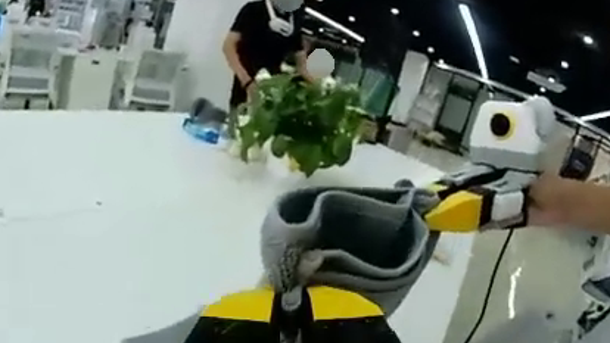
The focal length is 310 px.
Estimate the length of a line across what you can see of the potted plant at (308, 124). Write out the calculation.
Real size ≈ 36.3 cm
Edge pixels: (238, 107), (357, 136)
Size in the image = √((357 − 238)² + (136 − 107)²) = 122 px
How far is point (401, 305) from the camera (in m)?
0.48
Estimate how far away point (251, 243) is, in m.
0.56
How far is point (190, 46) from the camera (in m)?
3.16
